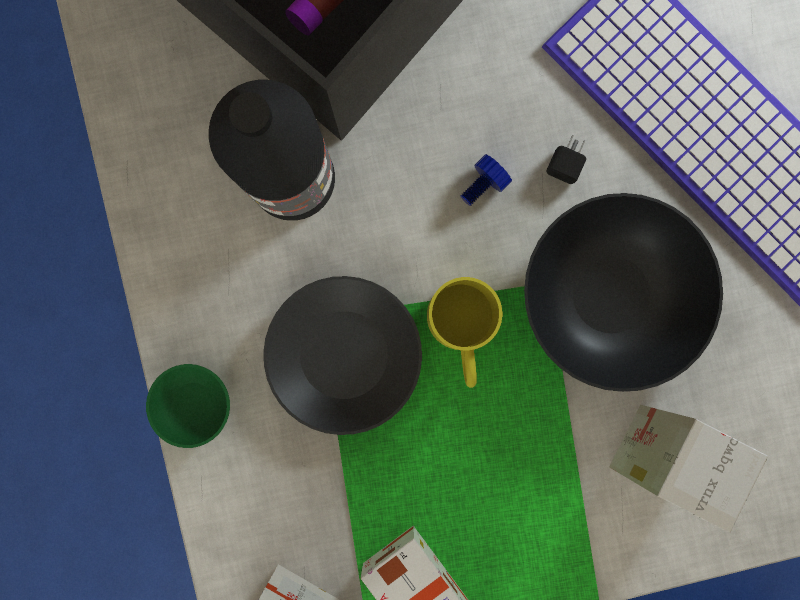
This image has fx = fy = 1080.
### what is distance of point (494,168) to the camera
Roughly is fine. Tell me briefly.
Estimated at 1061 millimetres.

### Which one is less deep in the scene, point (14,428) or the bowl at (187,406)? Answer in a sentence.
The bowl at (187,406) sits closer.

### Depth to the box at (689,464), please. Roughly is fine. Tell me briefly.
About 881 millimetres.

### Report the depth value at the bolt at (486,179). Roughly is fine. Answer in a sentence.
Its depth is about 1075 millimetres.

### what depth is point (63,280) at
Roughly is fine. Answer in a sentence.
It's roughly 1965 millimetres from the lens.

### is point (327,188) closer than 700 millimetres to the camera
No.

